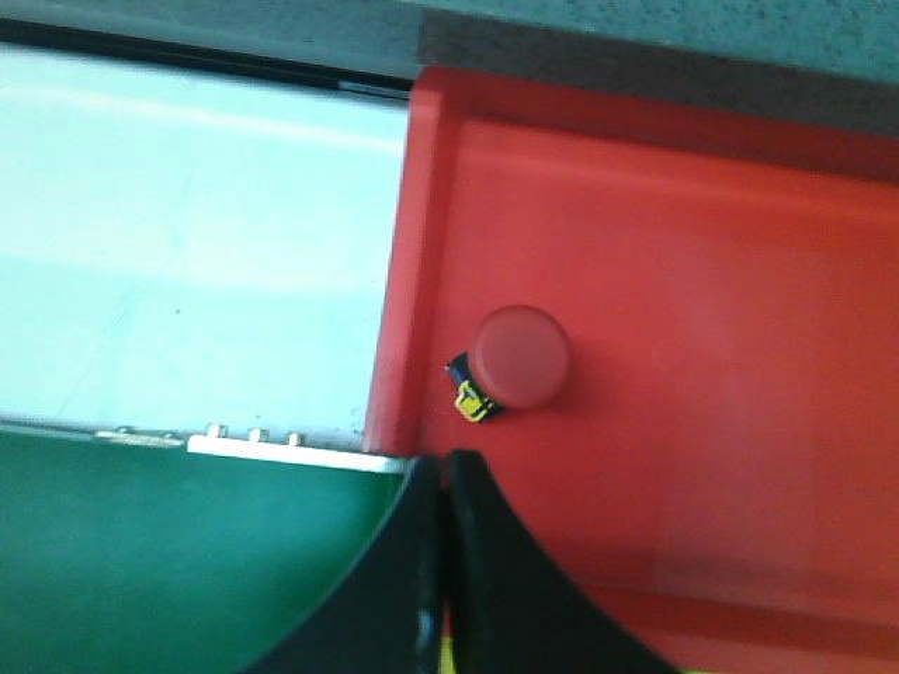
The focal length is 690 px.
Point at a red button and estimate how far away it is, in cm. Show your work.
Pixel: (521, 354)
Edges: (468, 358), (571, 358)
Size in the image = 571 - 468 = 103 px
True size ~ 3.8 cm
Depth = focal length * true size / size in the image = 690 * 3.8 / 103 = 25.5 cm
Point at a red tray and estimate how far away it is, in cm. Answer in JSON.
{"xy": [729, 464], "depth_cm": 32.2}
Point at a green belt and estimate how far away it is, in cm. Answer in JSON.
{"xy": [169, 562], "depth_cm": 23.6}
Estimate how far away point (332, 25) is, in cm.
28.5
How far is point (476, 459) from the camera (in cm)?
11.2
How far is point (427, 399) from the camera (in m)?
0.317
